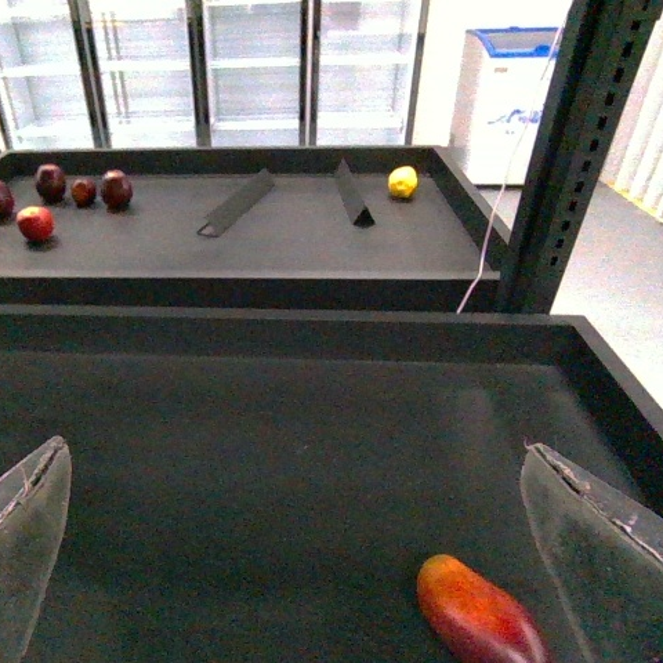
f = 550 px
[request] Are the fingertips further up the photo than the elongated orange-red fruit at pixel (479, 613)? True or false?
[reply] true
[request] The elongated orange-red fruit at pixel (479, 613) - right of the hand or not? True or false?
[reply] true
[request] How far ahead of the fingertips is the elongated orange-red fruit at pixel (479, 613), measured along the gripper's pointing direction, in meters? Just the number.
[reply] 0.198
